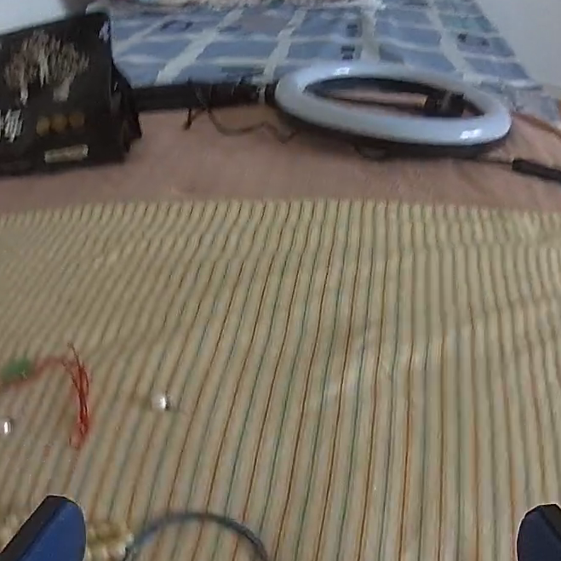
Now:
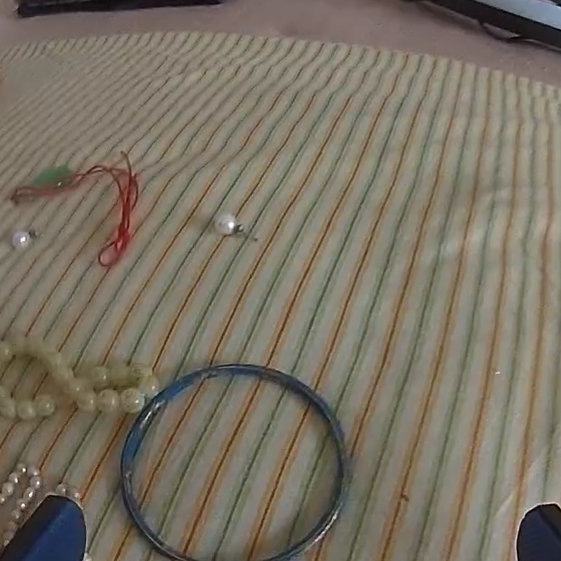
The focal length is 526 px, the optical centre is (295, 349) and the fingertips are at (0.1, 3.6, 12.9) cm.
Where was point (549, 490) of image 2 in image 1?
out of view
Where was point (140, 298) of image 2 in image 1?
[108, 469]
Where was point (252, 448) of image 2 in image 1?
out of view
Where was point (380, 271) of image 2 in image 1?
[280, 420]
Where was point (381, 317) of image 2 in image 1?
[283, 458]
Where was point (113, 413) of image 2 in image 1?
[105, 559]
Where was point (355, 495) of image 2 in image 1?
out of view
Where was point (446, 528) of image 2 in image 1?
out of view
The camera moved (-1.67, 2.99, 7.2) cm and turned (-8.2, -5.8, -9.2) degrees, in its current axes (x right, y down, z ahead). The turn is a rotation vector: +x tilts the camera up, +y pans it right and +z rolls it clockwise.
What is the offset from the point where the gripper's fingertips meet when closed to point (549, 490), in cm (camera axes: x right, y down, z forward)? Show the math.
In image 1: out of view, so can't triangulate
Depth ~ 15.2 cm
Right of the camera ~ 8.2 cm
Down from the camera ~ 4.6 cm
From the fingertips = (right, down, depth) - fingertips = (8.2, 4.6, 15.2) - (0.1, 3.6, 12.9) = (8.1, 1.0, 2.3) cm
Between the fingers? no
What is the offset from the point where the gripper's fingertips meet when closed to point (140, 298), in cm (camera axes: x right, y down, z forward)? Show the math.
In image 1: (108, 469)
Lens distortion: too large to triangulate
Depth ~ 19.4 cm
Right of the camera ~ -5.9 cm
Down from the camera ~ -1.9 cm
From the fingertips = (right, down, depth) - fingertips = (-5.9, -1.9, 19.4) - (0.1, 3.6, 12.9) = (-6.0, -5.5, 6.5) cm
Between the fingers? no
